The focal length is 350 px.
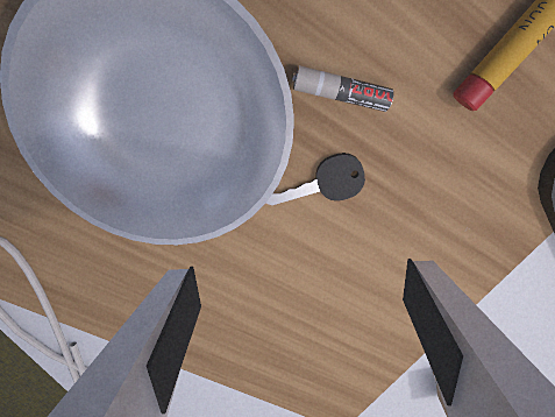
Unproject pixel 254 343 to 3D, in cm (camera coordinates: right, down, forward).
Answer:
(-1.4, 8.7, 22.7)

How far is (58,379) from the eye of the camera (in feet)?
0.791

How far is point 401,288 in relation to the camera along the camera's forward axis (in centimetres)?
20.7

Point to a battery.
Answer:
(342, 89)

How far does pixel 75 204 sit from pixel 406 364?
22.3cm

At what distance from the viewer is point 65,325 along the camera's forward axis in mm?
221

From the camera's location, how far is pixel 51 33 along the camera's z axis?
13.2 cm

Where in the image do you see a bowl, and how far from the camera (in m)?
[147,99], 0.157 m

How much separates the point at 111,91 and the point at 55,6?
1.46 inches

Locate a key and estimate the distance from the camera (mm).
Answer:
[328,181], 174 mm

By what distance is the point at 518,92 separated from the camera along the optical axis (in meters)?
0.157

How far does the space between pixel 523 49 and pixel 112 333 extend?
265 millimetres

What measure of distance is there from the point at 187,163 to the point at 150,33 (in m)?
0.057

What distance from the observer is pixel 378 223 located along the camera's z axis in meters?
0.188

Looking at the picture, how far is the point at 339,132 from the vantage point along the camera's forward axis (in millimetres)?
167

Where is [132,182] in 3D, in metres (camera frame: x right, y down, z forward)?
(-0.069, -0.013, 0.168)

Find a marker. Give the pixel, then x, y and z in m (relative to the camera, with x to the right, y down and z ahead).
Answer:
(548, 11), at (0.109, -0.079, 0.132)

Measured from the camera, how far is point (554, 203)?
171 mm
